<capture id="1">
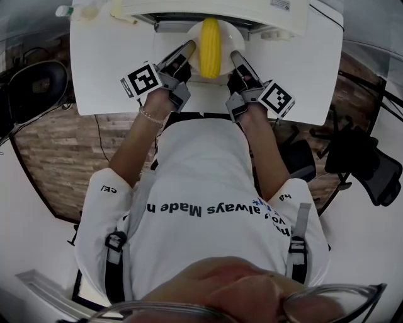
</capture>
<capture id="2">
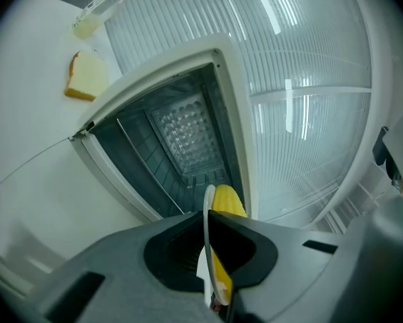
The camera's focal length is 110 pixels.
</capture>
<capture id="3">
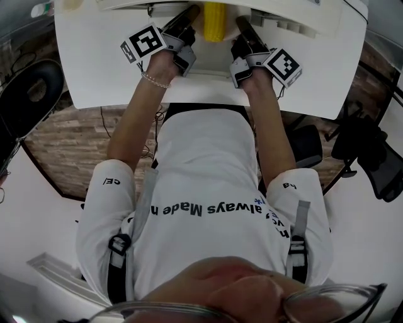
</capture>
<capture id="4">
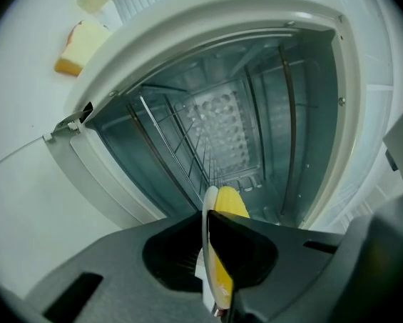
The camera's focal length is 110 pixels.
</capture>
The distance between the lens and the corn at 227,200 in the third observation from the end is 5.1 inches.
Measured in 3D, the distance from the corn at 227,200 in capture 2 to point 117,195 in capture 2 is 8.4 inches.
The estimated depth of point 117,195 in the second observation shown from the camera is 7.3 inches.
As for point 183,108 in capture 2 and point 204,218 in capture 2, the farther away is point 183,108 in capture 2.
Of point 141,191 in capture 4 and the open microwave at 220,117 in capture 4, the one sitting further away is the open microwave at 220,117 in capture 4.
